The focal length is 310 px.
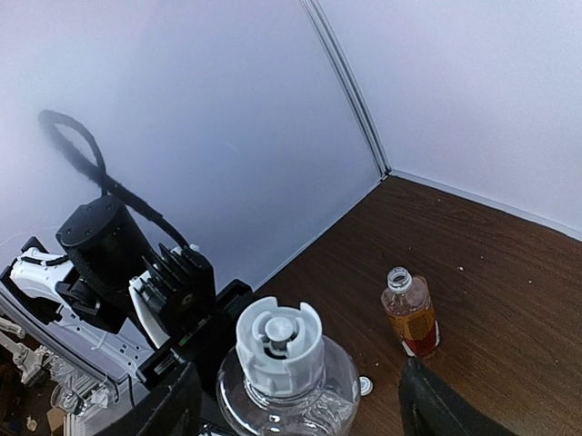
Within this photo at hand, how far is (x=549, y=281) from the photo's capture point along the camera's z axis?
0.397m

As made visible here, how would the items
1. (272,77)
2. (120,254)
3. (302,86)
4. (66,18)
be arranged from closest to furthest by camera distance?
(120,254) < (66,18) < (272,77) < (302,86)

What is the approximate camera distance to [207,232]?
2.294ft

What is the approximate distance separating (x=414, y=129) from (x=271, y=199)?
391mm

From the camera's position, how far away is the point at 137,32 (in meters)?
0.490

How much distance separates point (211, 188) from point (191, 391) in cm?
62.3

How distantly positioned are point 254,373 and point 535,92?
0.553 m

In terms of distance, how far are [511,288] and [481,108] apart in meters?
0.334

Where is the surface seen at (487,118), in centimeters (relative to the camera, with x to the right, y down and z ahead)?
(36.6, -18.6, 49.0)

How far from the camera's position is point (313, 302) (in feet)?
2.090

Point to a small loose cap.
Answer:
[366,386]

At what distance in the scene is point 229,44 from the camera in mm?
592

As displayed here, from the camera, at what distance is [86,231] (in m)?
0.182

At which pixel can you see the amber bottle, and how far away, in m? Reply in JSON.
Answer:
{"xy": [411, 318], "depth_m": 0.370}

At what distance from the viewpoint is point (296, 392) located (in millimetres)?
102

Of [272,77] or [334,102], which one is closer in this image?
[272,77]

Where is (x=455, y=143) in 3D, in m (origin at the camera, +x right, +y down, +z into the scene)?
(0.350, -0.160, 0.603)

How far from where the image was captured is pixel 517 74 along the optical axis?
0.379m

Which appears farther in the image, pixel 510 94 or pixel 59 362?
pixel 59 362
